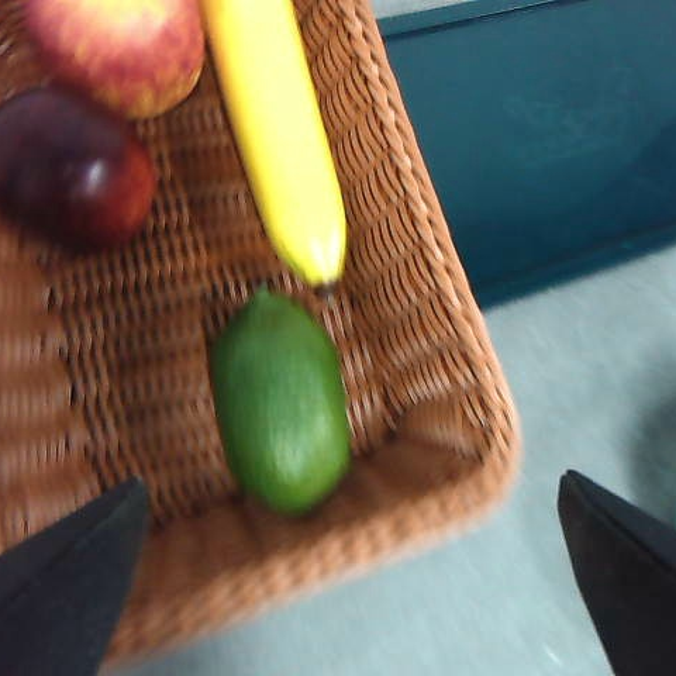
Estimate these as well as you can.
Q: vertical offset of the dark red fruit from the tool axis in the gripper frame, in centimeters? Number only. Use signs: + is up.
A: 5.0
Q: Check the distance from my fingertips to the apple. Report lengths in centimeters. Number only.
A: 20.2
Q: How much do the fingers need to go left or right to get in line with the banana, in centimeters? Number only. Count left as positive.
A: 3.4
